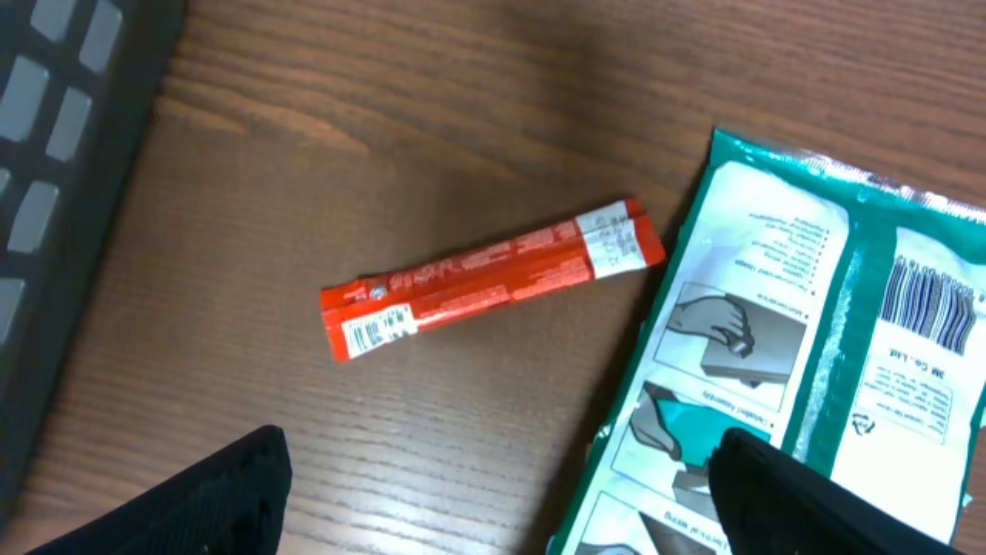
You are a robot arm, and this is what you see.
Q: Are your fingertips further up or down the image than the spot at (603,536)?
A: Up
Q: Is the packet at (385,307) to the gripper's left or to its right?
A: Left
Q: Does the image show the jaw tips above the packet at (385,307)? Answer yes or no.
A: No
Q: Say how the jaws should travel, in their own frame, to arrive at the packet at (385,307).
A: Left: 0.049 metres / down: 0.039 metres / forward: 0.125 metres
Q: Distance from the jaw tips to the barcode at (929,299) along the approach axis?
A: Around 0.108 metres
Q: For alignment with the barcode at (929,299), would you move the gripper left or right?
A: Right
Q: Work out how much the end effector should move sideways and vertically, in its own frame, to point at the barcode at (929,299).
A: Right: 0.178 metres / down: 0.025 metres
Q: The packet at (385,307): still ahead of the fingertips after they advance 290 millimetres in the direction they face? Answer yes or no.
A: No
